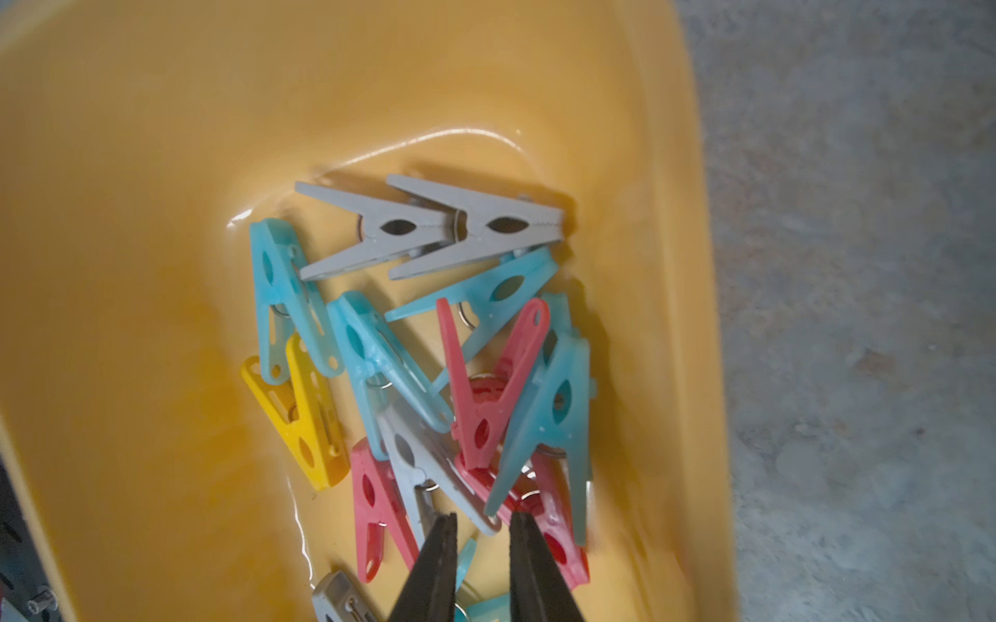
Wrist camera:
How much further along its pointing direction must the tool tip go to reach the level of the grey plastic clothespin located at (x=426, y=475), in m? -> approximately 0.022 metres
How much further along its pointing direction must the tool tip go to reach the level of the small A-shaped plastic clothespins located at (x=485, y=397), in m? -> approximately 0.023 metres
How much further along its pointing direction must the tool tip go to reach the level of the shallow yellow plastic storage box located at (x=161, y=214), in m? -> approximately 0.054 metres
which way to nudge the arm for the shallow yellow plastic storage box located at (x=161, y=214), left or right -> left
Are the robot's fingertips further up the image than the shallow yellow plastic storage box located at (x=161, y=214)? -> no
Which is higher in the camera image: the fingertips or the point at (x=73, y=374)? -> the point at (x=73, y=374)
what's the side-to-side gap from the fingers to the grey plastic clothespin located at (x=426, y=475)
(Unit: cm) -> left: 2.0 centimetres
